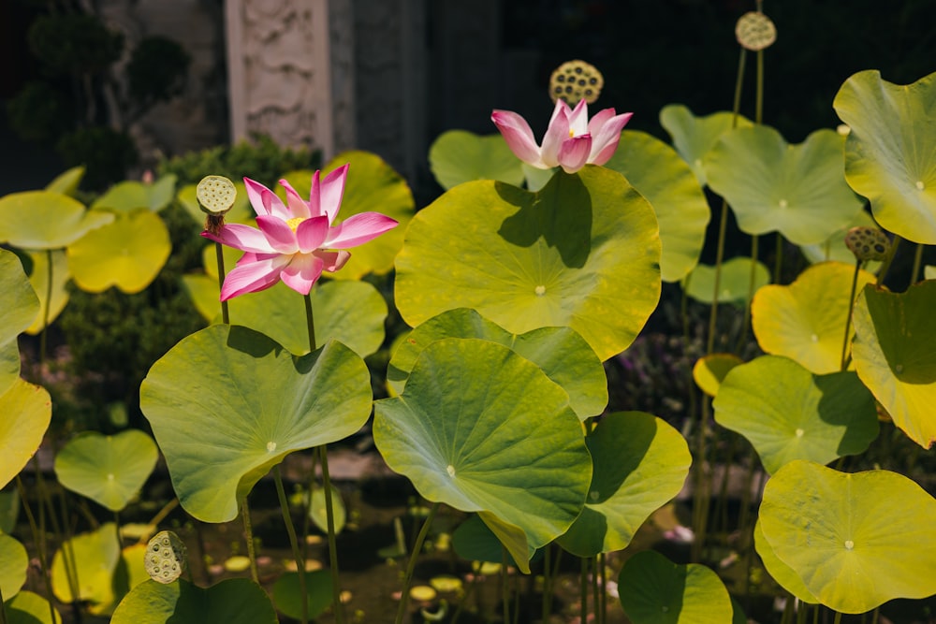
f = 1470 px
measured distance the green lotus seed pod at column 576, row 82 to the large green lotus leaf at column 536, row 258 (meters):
0.344
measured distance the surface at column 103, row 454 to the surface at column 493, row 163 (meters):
0.846
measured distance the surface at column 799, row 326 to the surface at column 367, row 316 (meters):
0.706
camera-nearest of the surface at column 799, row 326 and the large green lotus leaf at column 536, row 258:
large green lotus leaf at column 536, row 258
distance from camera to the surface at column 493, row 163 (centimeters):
263.7
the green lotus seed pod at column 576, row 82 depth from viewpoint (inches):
86.0
